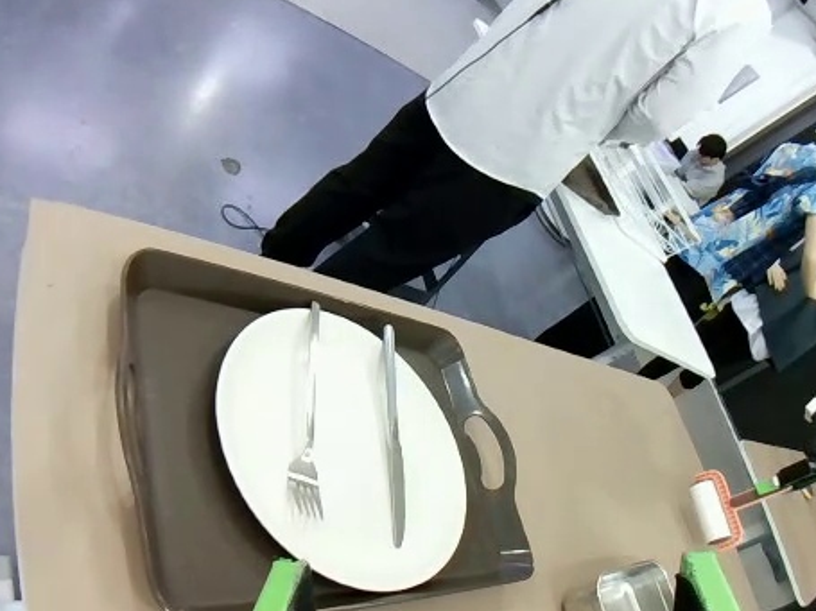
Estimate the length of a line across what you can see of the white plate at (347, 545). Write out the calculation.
Physical span ≈ 25.2 cm
Opposite edges: (248, 328), (433, 575)
Apparent span = √((433 − 248)² + (575 − 328)²) = 309 px
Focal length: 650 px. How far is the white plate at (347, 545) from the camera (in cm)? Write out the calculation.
Distance = focal length × physical span ÷ apparent span = 650 × 25.2 ÷ 309 = 53.0 cm
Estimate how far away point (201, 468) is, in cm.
42.9
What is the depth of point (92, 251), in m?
0.429
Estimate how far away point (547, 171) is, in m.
1.132
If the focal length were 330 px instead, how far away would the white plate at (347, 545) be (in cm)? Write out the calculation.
Distance = focal length × physical span ÷ apparent span = 330 × 25.2 ÷ 309 = 26.9 cm
